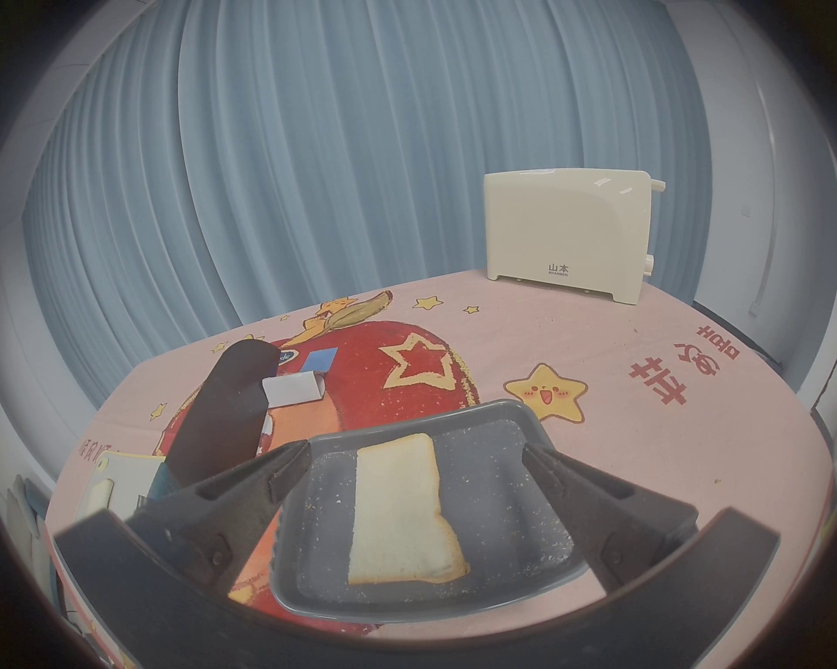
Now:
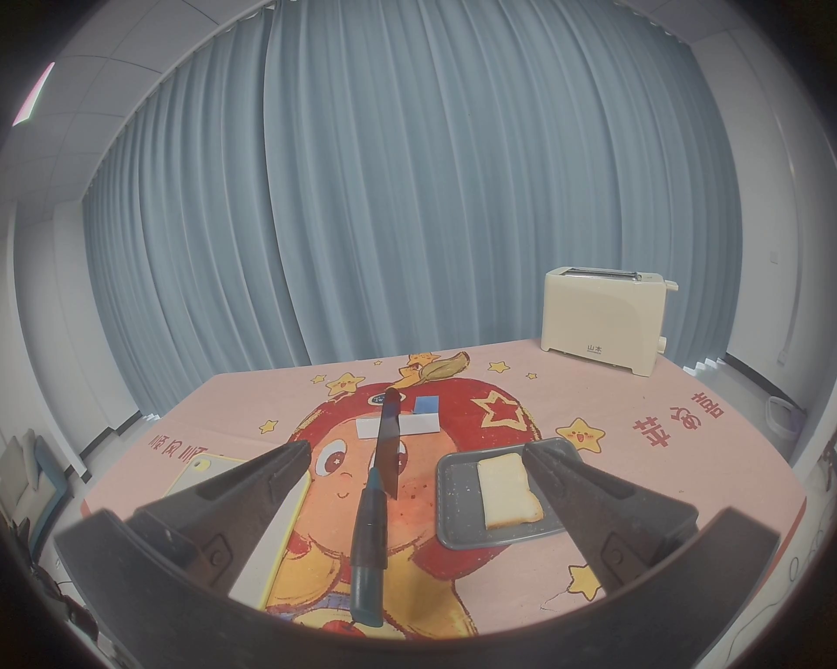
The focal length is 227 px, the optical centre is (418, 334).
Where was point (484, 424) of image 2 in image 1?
[389, 382]
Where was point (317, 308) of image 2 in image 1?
[245, 272]
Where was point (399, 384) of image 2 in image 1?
[297, 339]
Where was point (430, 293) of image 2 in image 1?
[366, 239]
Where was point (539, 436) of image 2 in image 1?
[475, 397]
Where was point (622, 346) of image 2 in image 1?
[597, 263]
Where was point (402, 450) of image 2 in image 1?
[267, 429]
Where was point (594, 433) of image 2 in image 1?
[570, 387]
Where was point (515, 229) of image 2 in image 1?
[460, 159]
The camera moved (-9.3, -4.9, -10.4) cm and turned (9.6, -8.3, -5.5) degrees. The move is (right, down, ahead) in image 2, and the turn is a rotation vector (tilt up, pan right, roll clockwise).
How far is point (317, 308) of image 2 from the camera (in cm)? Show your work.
Match in image 1: (245, 272)
Lens distortion: too large to triangulate
Estimated depth ~ 100.7 cm
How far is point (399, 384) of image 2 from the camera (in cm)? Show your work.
Match in image 1: (297, 339)
Lens distortion: too large to triangulate
Estimated depth ~ 42.0 cm
